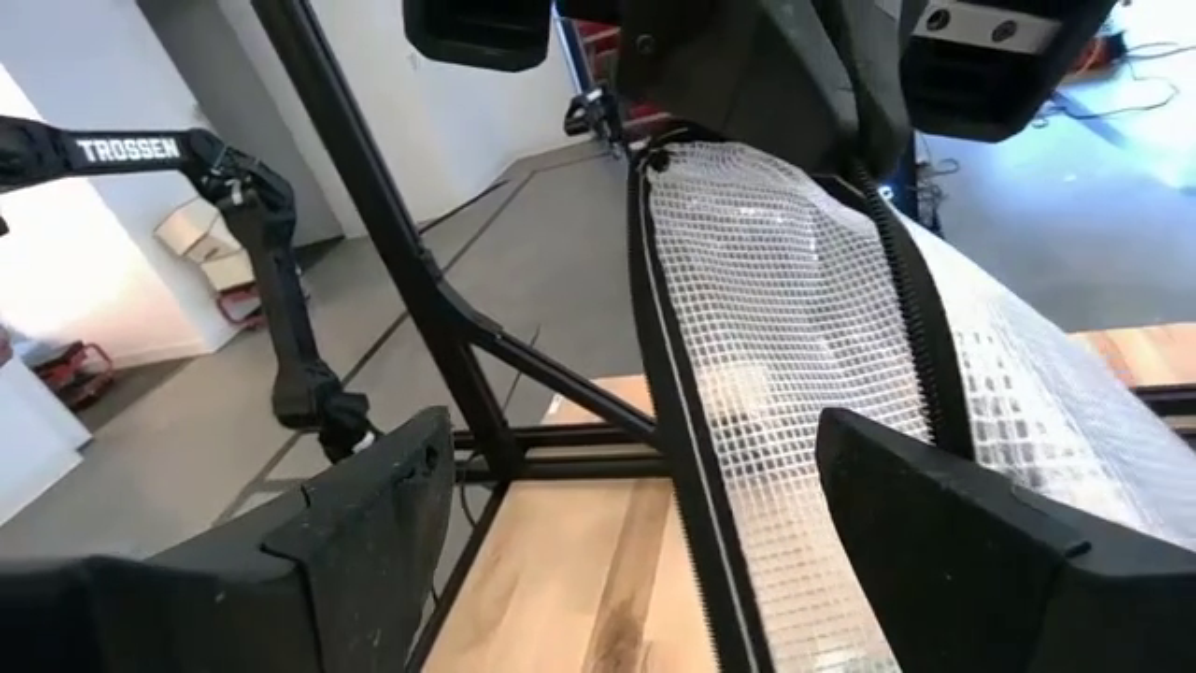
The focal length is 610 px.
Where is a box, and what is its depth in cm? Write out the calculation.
Location: (193, 232)
Edge pixels: (177, 208), (209, 258)
Size in pixels = √((209 - 177)² + (258 - 208)²) = 59 px
True size ≈ 32.2 cm
Distance from the camera = focal length × true size / size in pixels = 610 × 32.2 / 59 = 332.9 cm
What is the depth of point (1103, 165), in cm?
269.1
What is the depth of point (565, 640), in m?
0.526
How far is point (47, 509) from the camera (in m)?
2.811
